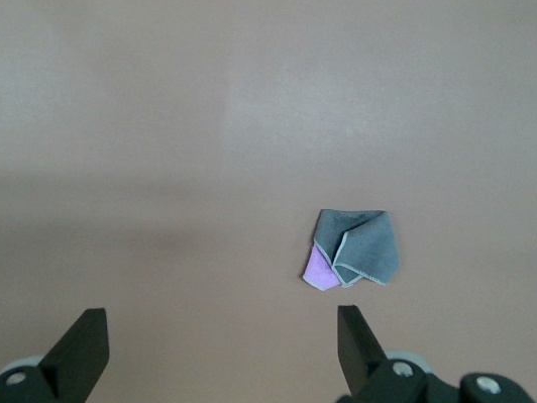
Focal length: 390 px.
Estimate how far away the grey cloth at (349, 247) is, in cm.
64.5
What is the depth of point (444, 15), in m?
0.61
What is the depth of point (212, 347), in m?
0.65
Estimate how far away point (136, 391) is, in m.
0.66
